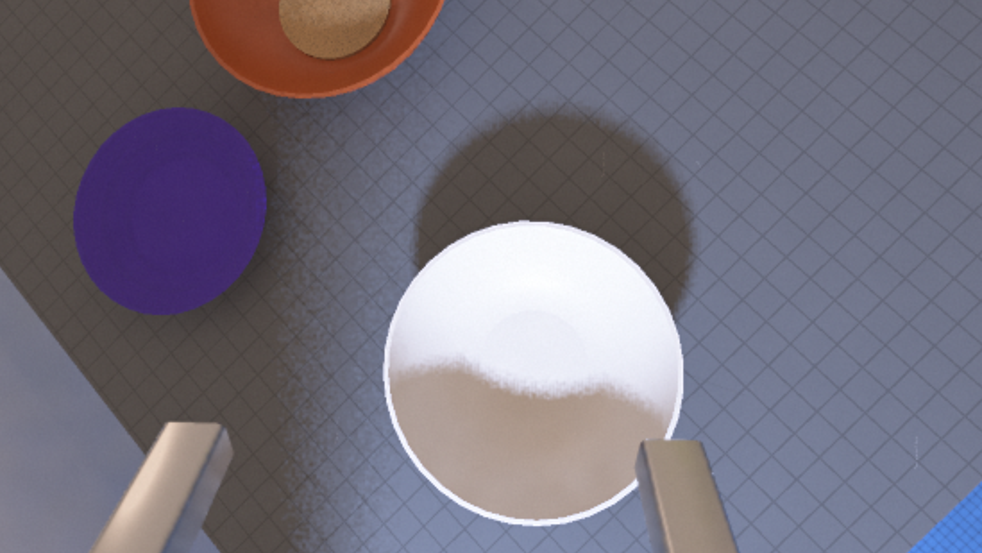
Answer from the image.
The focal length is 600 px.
### What lateral offset do the fingertips have to make up to be aligned with the bowl seen at (532, 373) (meters)? A rough figure will do. Number only. Use signs: + is left.
-0.04

### How far ahead of the fingertips is the plate seen at (169, 212), measured along the gripper's pointing direction (meters)? A rough figure will do. Number only.
0.31

### sideways offset the plate seen at (169, 212) vs gripper
Report lengths in meters. A rough figure will do. Number only. Count left as positive.
+0.23

### I want to know how far the spot at (965, 435) is from the camera. Report lengths in meters. A rough figure will do. Number only.
0.36

### Distance, please: fingertips to the coaster seen at (335, 4). Report lengths in meters. A rough figure will do. Number only.
0.41

### Figure out whether the spot at (351, 158) lies left or right of the hand.
left

### In the left-right direction, how far is the spot at (965, 435) from the fingers (meters)? A rough figure will do. Number only. Use signs: + is left.
-0.29

